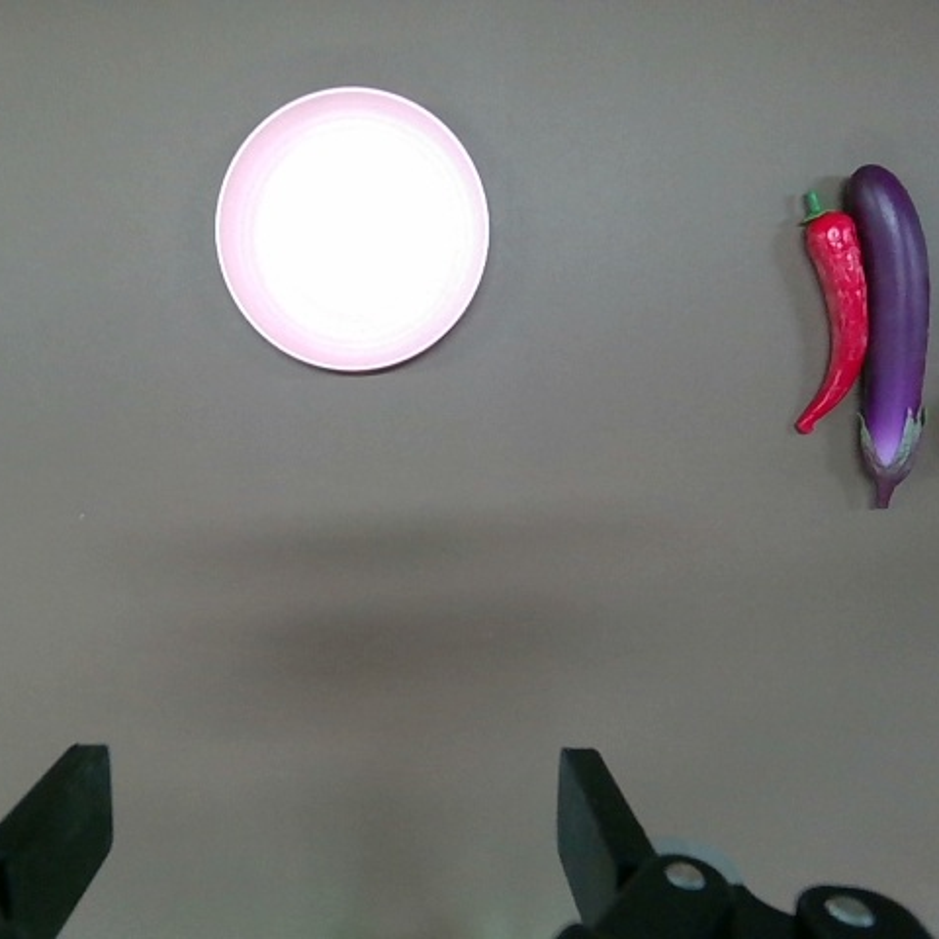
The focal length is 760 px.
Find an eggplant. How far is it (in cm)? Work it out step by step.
Location: (877, 200)
Edge pixels: (882, 168), (902, 480)
Apparent size = sqrt((902 - 882)^2 + (480 - 168)^2) = 313 px
Actual size ≈ 22.2 cm
Depth = focal length * actual size / apparent size = 760 * 22.2 / 313 = 53.9 cm
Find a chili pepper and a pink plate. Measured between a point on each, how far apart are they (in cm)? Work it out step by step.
Chili pepper: at (834, 249), depth ≈ 53.4 cm
Pink plate: at (351, 223), depth ≈ 55.7 cm
Gap across the image ≈ 34.5 cm
Depth gap = 55.7 - 53.4 = 2.3 cm
Straight-line distance = sqrt(gap across the image^2 + depth gap^2) = sqrt(34.5^2 + 2.3^2) = 34.6 cm
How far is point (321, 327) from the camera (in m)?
0.56
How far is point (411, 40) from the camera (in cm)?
54.1
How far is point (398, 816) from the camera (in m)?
0.63
